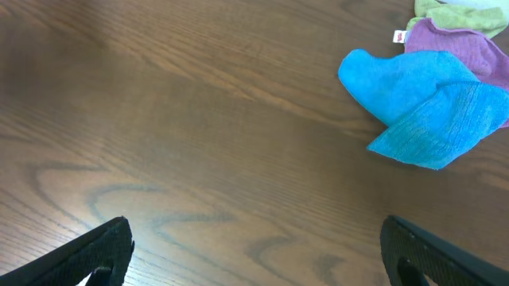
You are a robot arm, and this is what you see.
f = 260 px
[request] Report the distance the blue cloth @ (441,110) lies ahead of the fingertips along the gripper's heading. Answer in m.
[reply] 0.291
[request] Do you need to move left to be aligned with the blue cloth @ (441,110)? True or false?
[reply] false
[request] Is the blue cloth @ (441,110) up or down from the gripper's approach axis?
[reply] down
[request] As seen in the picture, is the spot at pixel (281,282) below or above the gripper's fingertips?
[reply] below
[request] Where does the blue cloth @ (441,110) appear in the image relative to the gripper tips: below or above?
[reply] above
